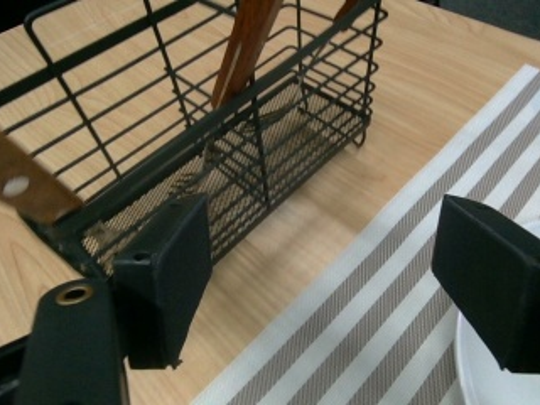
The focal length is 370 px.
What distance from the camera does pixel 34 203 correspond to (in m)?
0.108

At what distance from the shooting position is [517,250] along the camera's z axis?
0.068 metres

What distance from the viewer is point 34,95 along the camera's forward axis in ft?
1.249

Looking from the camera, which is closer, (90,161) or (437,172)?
(437,172)

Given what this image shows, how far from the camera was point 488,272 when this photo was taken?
0.076 m

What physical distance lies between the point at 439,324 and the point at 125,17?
1.575 feet

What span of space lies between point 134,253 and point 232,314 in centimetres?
16.8

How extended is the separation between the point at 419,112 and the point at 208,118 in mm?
233

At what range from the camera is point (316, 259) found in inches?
9.51

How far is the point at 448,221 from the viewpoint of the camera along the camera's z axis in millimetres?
93

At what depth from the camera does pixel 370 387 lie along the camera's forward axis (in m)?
0.194

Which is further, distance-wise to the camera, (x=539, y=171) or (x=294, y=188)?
(x=539, y=171)

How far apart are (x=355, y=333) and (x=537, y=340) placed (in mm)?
152

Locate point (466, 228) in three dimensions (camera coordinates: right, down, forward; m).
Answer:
(0.047, 0.006, 0.085)

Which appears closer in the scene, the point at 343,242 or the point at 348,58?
the point at 343,242

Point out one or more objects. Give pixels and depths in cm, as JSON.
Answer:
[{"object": "basket", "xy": [208, 127], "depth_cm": 14.6}]

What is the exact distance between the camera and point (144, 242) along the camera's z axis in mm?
73

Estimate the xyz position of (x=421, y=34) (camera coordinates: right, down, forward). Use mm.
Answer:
(162, -180, 383)
